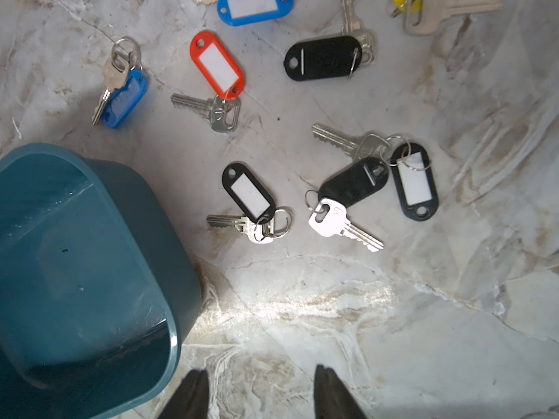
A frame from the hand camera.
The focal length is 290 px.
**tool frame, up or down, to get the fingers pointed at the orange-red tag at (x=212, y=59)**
Up

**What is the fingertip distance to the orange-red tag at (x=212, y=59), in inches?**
7.4 inches

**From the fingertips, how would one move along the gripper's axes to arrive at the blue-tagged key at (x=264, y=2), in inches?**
Left: 0.0 inches / up: 4.8 inches / forward: 6.1 inches

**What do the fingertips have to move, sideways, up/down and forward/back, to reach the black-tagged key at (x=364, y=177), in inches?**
Right: 2.6 inches / up: 1.0 inches / forward: 4.8 inches

